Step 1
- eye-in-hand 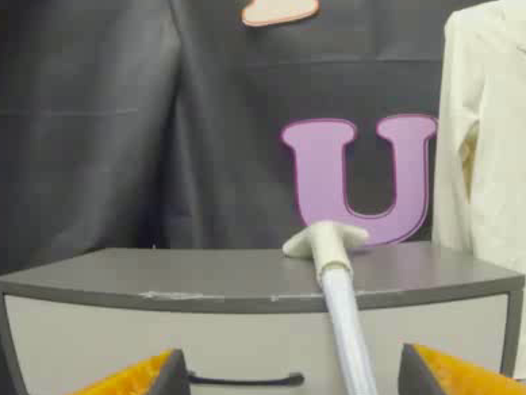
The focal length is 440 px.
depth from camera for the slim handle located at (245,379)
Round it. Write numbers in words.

Fifteen inches

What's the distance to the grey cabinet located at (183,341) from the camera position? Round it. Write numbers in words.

Fifteen inches

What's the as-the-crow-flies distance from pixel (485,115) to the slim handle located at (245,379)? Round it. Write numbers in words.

Seventeen inches

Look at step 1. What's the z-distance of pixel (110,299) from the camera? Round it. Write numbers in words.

Fifteen inches

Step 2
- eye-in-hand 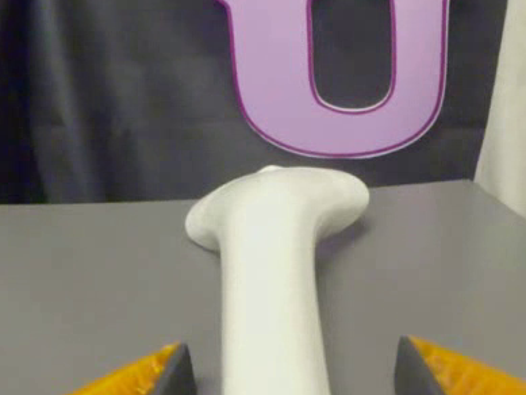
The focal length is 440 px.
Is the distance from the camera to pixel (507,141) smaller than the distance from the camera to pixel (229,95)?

Yes

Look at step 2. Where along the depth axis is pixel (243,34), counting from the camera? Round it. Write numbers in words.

Nineteen inches

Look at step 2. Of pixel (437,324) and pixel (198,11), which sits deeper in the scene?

Pixel (198,11)

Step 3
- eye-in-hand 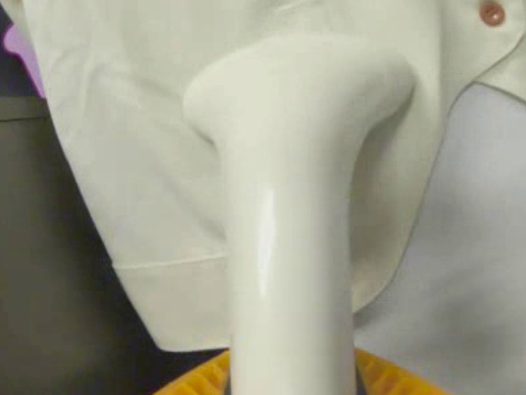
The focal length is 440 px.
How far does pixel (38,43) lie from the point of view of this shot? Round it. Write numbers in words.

Nine inches

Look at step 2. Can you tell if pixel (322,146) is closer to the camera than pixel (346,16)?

No

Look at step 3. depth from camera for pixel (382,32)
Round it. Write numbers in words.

Eight inches

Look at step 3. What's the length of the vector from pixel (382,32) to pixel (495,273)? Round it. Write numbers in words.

Six inches

